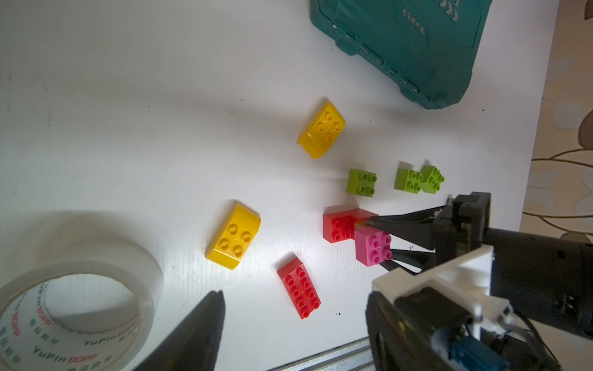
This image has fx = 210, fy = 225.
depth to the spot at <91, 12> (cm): 16.6
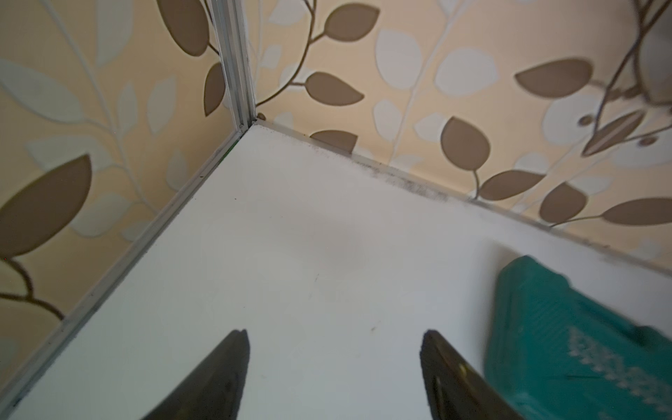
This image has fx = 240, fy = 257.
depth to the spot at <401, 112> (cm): 41.7
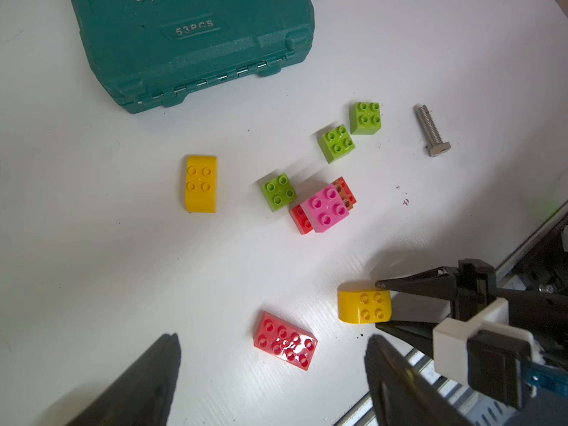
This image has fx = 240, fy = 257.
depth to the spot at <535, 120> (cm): 36.1
